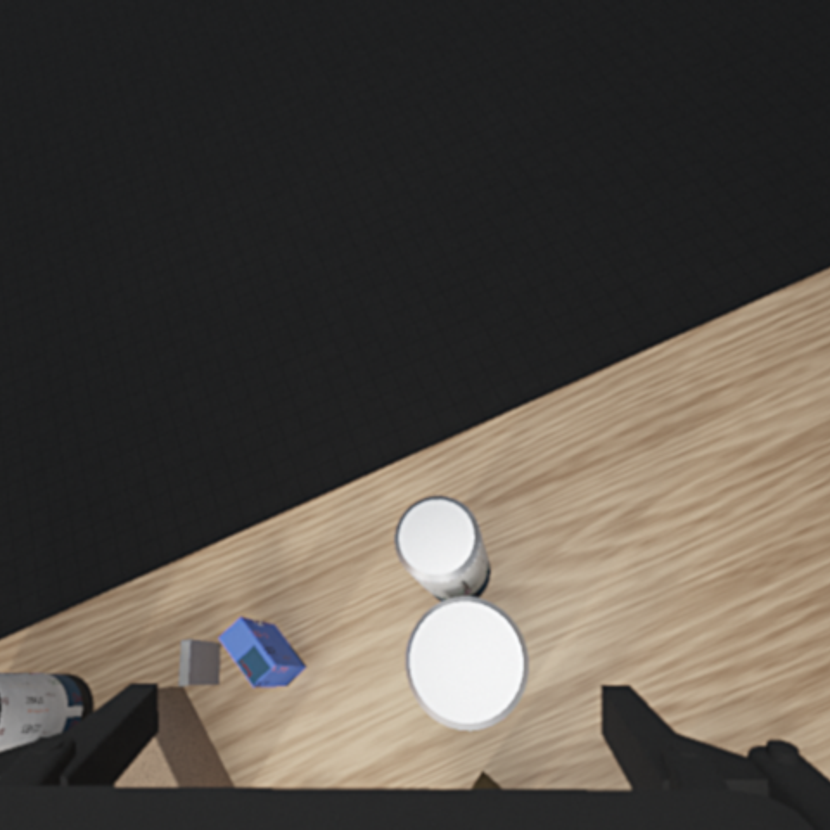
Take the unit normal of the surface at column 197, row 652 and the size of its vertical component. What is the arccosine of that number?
89 degrees
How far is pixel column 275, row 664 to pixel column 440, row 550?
153 millimeters
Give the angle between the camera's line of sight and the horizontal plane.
65 degrees
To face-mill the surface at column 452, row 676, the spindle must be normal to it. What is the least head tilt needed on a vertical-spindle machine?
0 degrees
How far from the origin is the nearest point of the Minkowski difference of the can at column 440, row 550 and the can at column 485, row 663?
7 millimeters
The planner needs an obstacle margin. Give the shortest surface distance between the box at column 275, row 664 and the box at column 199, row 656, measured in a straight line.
29 millimeters
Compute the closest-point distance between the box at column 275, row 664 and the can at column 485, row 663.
97 millimeters
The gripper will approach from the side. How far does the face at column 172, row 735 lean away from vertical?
0 degrees
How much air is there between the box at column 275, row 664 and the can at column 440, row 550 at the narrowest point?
113 millimeters
